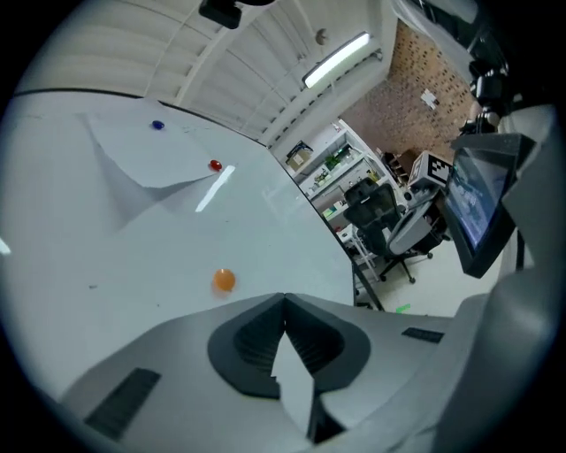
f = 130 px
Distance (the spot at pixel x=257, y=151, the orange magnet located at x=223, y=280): 24.5 inches
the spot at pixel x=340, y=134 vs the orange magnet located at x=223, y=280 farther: the spot at pixel x=340, y=134
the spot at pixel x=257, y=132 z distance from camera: 86.7 inches
